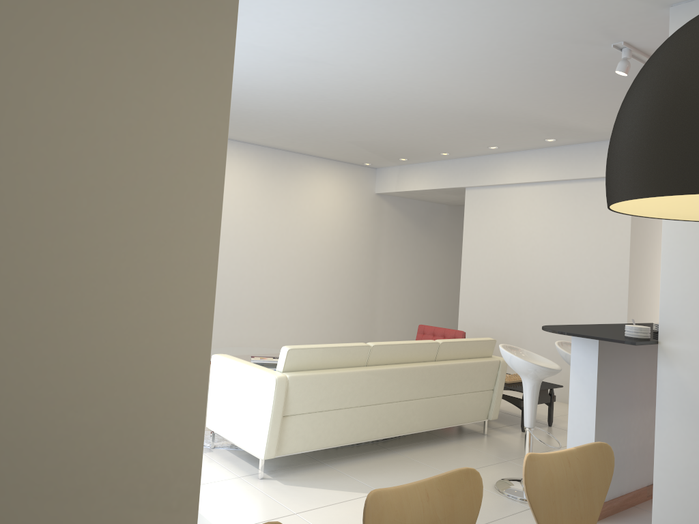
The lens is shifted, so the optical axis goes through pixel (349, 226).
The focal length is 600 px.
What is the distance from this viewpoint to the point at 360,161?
9.80 metres

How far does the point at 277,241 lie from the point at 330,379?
4922 mm

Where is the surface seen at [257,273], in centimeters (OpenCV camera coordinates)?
(-137, 70, 892)

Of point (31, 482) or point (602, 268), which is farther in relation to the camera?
point (602, 268)

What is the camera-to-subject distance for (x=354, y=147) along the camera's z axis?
8.68 m

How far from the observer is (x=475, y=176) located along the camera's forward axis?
28.6 feet

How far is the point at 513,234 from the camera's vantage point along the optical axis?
26.9ft

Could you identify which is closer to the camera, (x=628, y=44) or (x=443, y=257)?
(x=628, y=44)

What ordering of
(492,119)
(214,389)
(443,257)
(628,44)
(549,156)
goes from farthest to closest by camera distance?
(443,257) > (549,156) > (492,119) > (214,389) > (628,44)

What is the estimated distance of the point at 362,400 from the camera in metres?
4.64

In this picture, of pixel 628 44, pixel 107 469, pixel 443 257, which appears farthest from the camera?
pixel 443 257

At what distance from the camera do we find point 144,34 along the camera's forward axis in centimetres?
200

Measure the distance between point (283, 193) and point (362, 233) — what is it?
1684 mm

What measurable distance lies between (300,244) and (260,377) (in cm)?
522

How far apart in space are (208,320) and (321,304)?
24.8 feet

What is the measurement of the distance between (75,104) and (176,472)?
1.26m

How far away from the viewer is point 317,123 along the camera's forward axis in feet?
23.9

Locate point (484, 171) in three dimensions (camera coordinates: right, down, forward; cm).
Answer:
(191, -78, 858)

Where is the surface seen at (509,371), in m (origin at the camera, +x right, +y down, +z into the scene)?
(2.14, 1.94, 8.06)

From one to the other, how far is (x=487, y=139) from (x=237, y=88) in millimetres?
3247

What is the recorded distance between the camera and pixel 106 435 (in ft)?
6.30

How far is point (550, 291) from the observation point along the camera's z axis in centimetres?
769

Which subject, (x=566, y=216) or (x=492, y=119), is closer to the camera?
(x=492, y=119)
